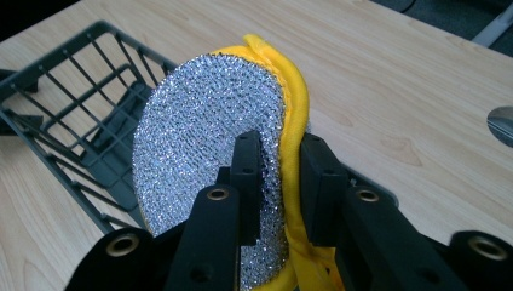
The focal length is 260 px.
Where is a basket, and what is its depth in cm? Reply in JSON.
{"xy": [102, 92], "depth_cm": 22.3}
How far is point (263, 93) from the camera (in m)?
0.106
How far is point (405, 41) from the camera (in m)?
0.298
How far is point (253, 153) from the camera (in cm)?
8.7
